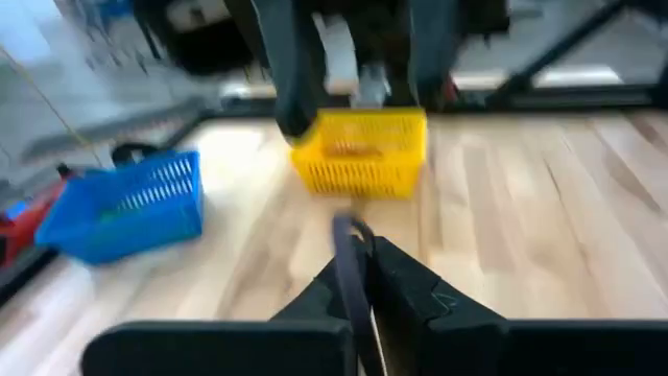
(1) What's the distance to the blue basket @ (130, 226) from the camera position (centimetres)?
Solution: It's roughly 33.4 centimetres from the lens.
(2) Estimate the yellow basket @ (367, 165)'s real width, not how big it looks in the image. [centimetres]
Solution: I'd say 15.4 centimetres.
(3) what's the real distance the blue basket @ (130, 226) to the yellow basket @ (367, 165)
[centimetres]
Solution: Roughly 24.7 centimetres.
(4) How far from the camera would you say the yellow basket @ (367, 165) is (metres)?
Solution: It's 0.360 metres away.
